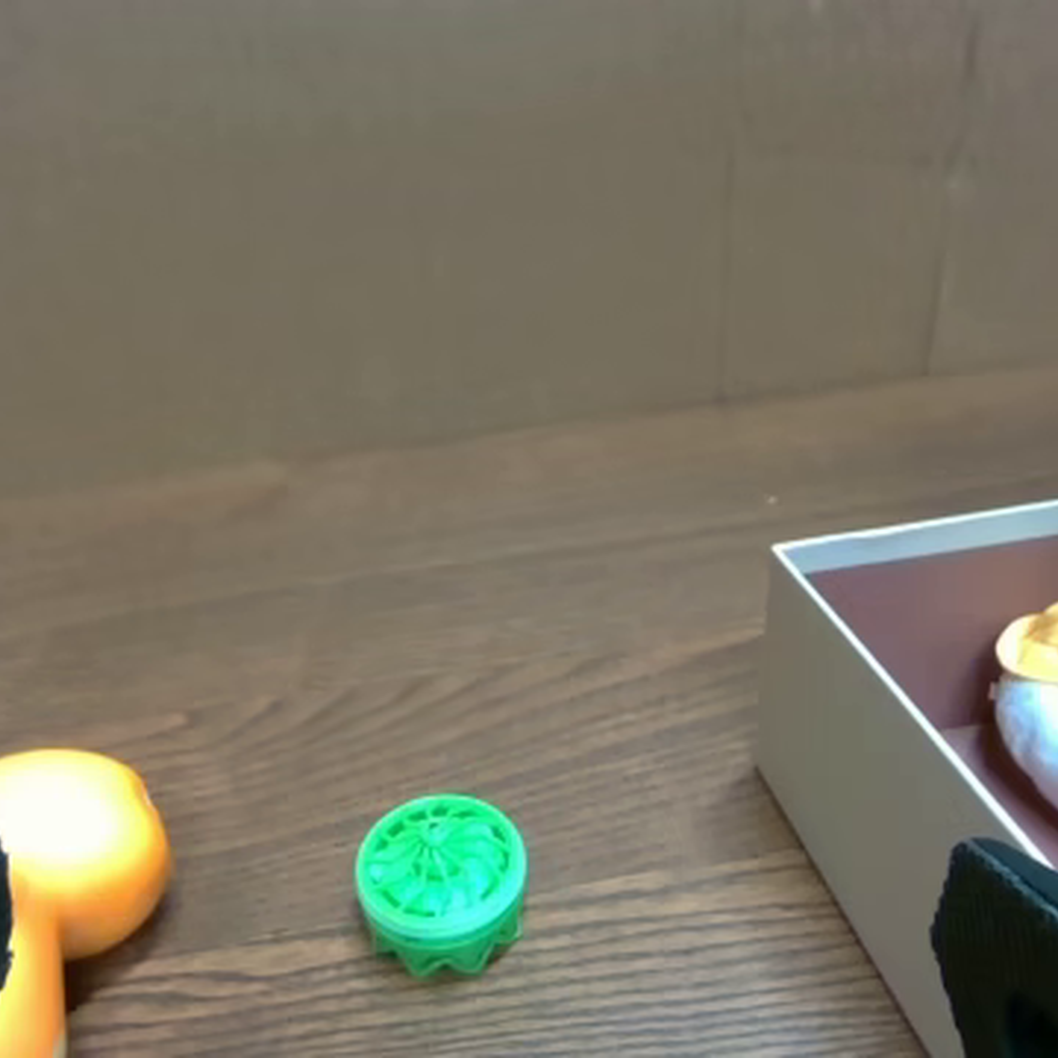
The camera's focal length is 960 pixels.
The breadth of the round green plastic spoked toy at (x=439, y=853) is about 4.9cm.
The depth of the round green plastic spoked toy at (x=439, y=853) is 28.7cm.
